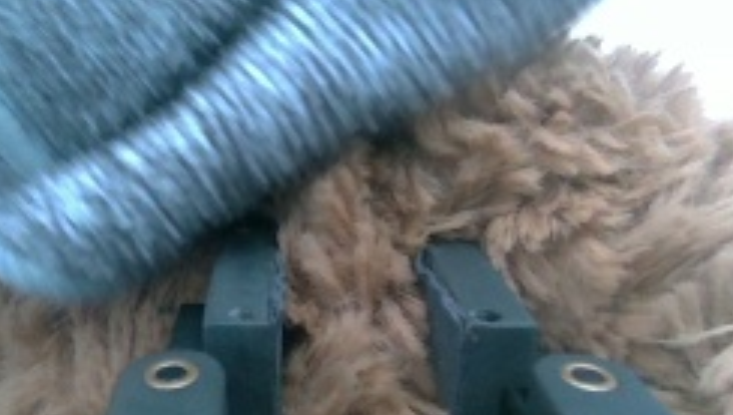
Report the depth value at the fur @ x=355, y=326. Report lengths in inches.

roughly 3.4 in

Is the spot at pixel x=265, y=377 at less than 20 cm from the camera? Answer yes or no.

yes

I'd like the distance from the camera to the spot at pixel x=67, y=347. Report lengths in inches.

roughly 3.9 in

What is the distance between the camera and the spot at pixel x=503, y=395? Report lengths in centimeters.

roughly 7.8 cm

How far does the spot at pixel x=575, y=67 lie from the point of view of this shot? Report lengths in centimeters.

roughly 10.8 cm

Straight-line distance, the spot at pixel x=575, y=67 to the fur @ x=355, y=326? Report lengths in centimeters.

roughly 5.5 cm

